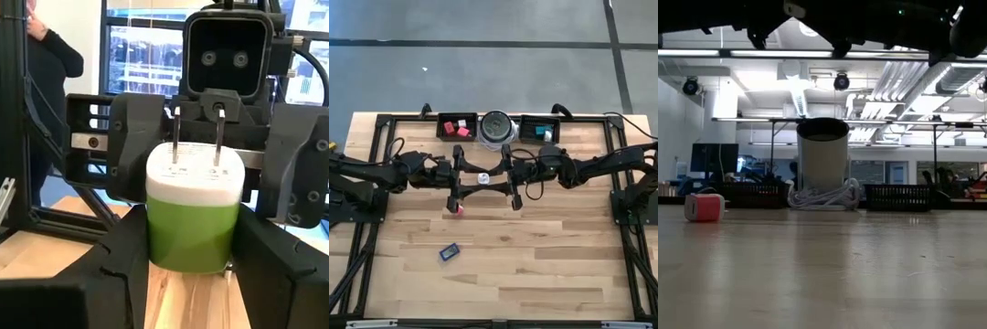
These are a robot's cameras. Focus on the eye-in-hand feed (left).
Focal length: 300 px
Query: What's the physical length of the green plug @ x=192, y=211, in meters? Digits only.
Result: 0.04
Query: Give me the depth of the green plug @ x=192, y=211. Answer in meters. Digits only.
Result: 0.09
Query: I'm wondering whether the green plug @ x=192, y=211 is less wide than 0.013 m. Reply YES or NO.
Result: NO.
